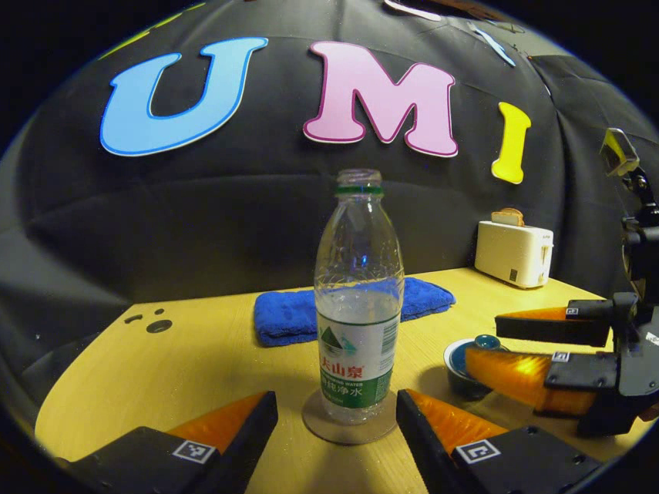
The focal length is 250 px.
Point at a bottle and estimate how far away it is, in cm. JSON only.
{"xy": [359, 259], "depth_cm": 12.3}
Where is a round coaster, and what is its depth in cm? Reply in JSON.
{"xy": [356, 434], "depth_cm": 16.1}
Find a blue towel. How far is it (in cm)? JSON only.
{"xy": [284, 309], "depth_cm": 34.0}
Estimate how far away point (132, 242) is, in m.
0.31
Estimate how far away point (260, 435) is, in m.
0.10
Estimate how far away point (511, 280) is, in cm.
47.7
